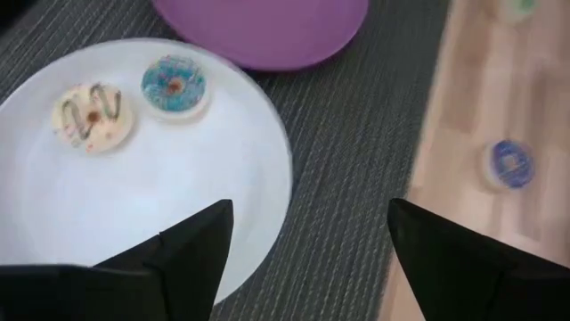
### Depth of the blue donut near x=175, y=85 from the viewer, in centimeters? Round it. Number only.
21

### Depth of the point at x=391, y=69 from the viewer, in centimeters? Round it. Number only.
29

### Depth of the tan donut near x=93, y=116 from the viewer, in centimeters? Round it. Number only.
20

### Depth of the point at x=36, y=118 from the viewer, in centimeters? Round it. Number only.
19

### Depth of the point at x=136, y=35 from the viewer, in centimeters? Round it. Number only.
24

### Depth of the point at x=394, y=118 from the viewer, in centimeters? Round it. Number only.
27

